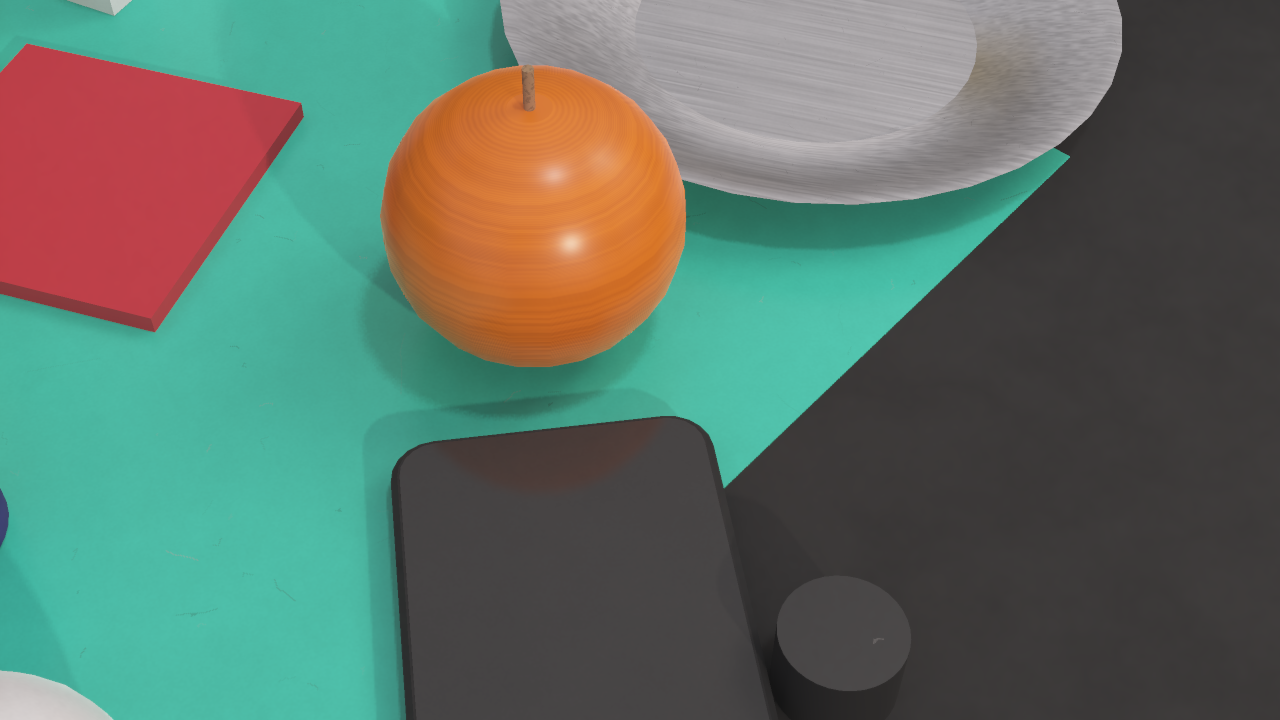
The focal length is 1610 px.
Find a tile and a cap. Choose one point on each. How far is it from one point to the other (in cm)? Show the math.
Tile: pixel (122, 180), depth ≈ 40.1 cm
Cap: pixel (839, 651), depth ≈ 29.9 cm
Gap across the image ≈ 19.4 cm
Depth gap = 40.1 − 29.9 = 10.2 cm
Total distance = √(gap across the image² + depth gap²) = √(19.4² + 10.2²) = 21.9 cm
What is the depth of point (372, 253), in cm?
39.2
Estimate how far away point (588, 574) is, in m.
0.321
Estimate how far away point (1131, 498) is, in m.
0.346
